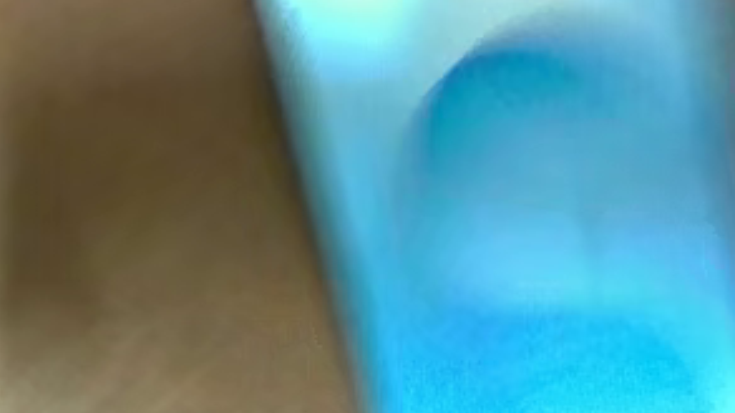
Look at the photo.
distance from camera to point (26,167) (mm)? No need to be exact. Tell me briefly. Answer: Around 125 mm.
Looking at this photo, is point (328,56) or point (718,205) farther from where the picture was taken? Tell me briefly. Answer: The more distant is point (718,205).
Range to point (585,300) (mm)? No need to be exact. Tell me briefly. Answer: That's 153 mm.
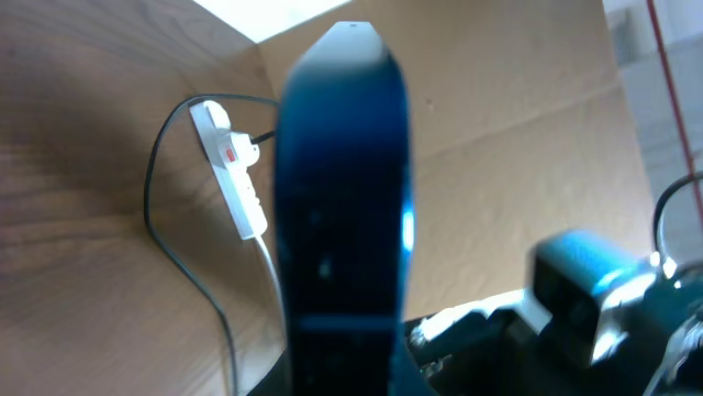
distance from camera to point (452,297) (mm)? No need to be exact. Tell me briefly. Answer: Around 958 mm.
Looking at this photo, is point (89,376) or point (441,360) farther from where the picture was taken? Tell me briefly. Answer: The more distant is point (89,376).
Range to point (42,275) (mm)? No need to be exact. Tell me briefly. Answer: That's 246 mm.
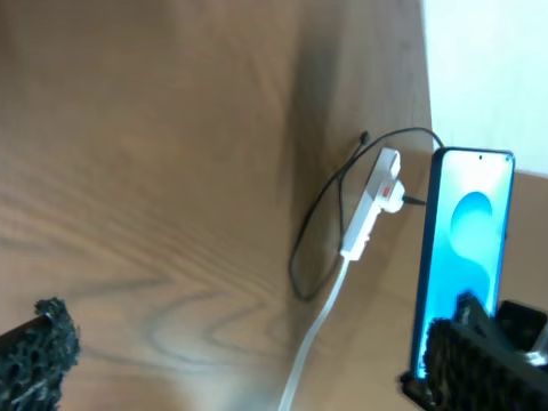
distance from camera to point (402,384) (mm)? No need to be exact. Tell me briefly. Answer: Around 313 mm.
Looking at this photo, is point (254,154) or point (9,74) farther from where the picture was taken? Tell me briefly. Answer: The more distant is point (254,154).
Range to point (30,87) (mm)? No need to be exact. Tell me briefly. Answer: That's 174 mm.
